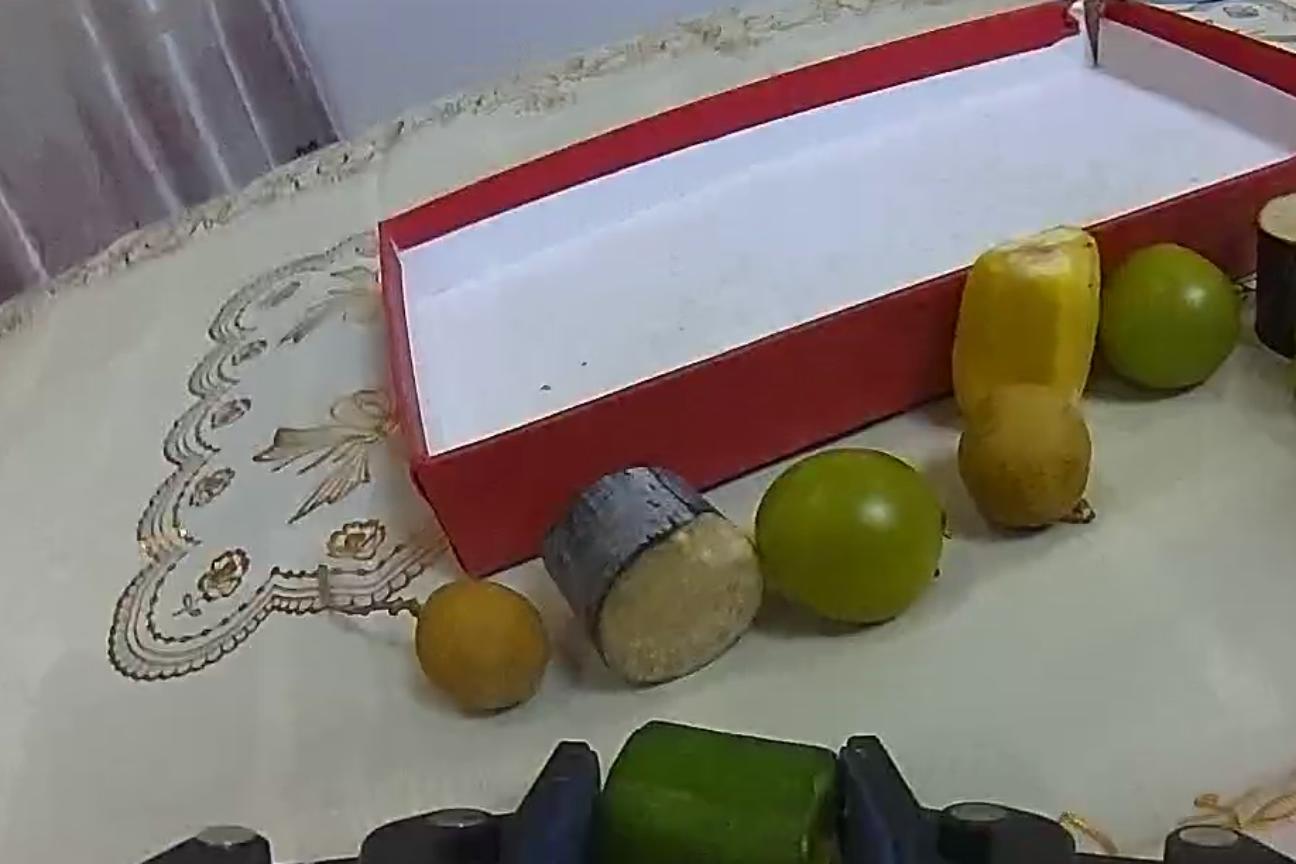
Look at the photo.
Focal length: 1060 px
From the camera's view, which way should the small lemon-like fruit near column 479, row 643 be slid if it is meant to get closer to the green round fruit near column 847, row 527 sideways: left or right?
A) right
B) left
A)
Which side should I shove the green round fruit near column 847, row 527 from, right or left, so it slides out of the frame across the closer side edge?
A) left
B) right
A)
